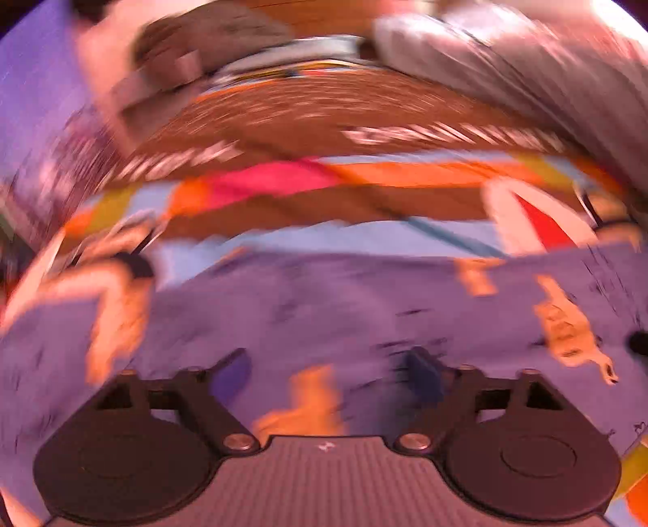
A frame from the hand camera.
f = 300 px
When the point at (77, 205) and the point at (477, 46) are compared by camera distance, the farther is the point at (77, 205).
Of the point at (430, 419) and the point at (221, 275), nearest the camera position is the point at (430, 419).
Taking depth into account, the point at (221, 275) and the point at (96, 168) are 0.972m apart.
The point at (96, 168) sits 0.739m from the camera.
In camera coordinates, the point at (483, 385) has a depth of 0.082m.
